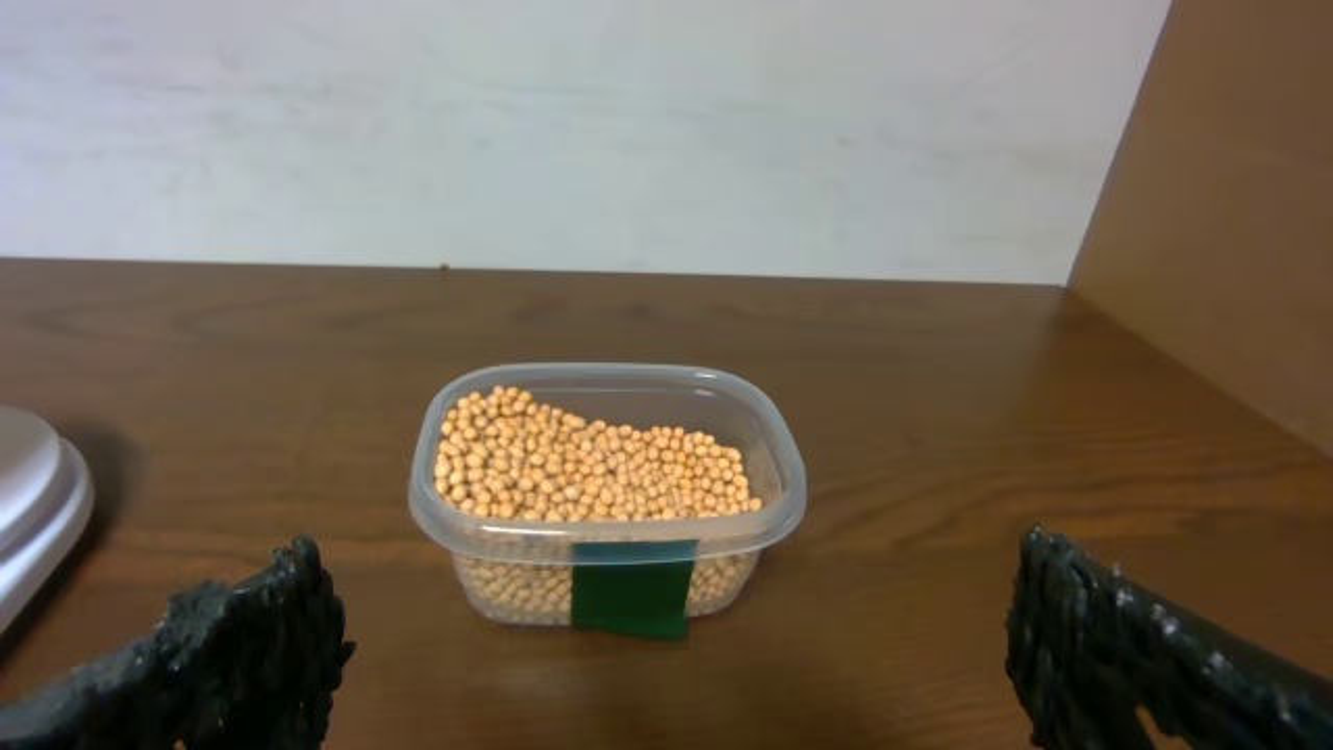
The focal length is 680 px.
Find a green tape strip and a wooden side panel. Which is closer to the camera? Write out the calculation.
Green tape strip: at (630, 590), depth: about 26.4 cm
Wooden side panel: at (1229, 232), depth: about 53.2 cm
Comparison: 26.4 < 53.2
Closer: green tape strip
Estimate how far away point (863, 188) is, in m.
0.619
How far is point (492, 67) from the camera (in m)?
0.515
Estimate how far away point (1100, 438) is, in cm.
46.0
